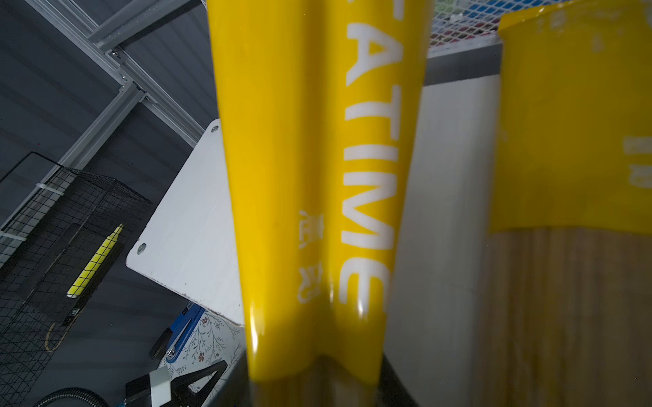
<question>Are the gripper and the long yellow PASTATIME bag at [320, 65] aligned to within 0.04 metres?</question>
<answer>no</answer>
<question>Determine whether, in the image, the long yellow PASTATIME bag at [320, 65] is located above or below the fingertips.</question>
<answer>above</answer>
